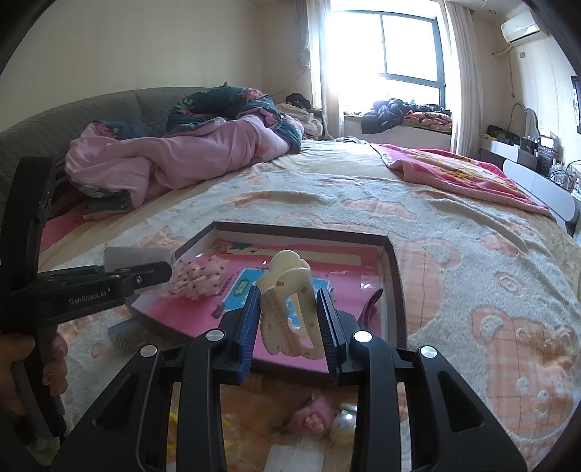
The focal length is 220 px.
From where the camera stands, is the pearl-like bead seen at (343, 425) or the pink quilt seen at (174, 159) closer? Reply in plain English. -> For the pearl-like bead seen at (343, 425) versus the pink quilt seen at (174, 159), closer to the camera is the pearl-like bead.
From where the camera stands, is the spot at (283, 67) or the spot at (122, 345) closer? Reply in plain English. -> For the spot at (283, 67) versus the spot at (122, 345), closer to the camera is the spot at (122, 345).
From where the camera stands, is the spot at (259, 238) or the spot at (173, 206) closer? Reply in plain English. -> For the spot at (259, 238) versus the spot at (173, 206), closer to the camera is the spot at (259, 238).
